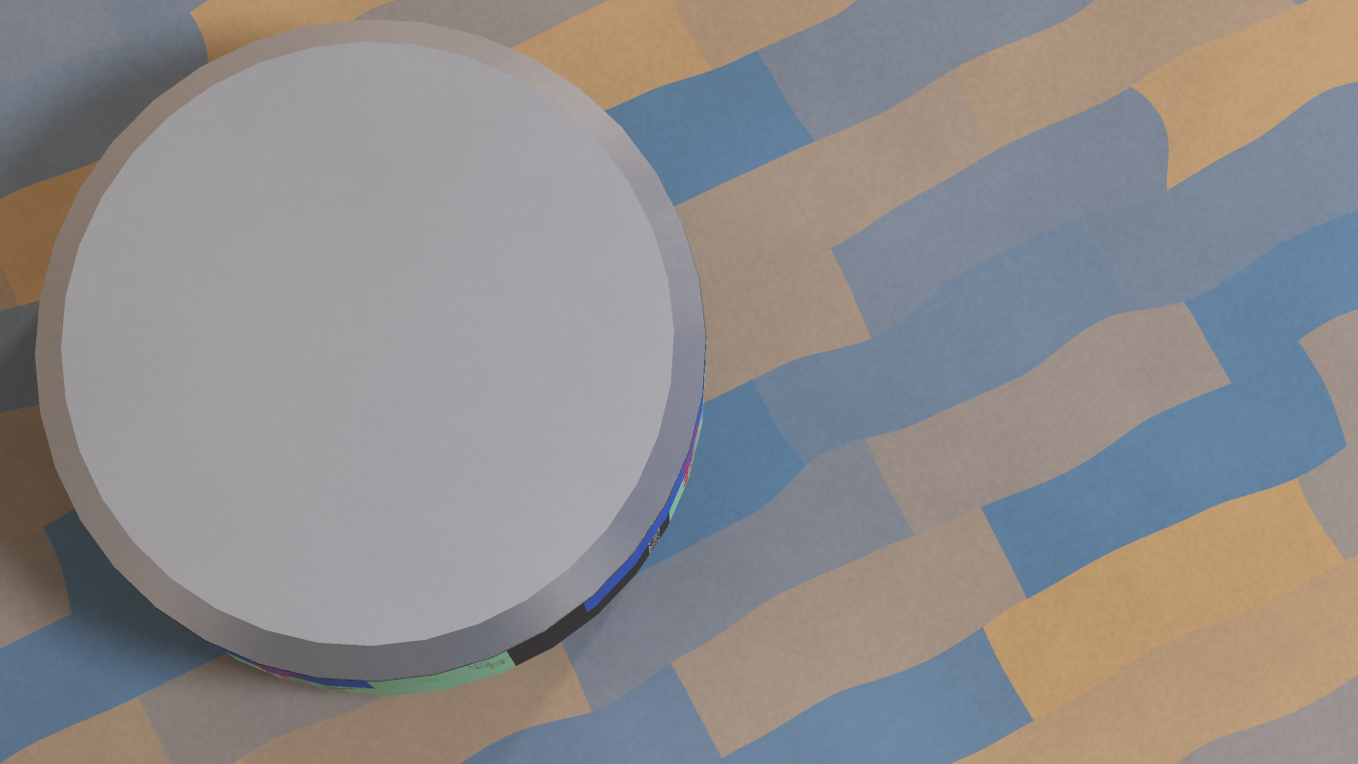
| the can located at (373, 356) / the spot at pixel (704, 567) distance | 59mm |
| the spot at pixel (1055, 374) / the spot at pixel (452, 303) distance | 87mm |
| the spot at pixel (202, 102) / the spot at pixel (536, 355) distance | 54mm |
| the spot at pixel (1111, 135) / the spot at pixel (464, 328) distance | 99mm |
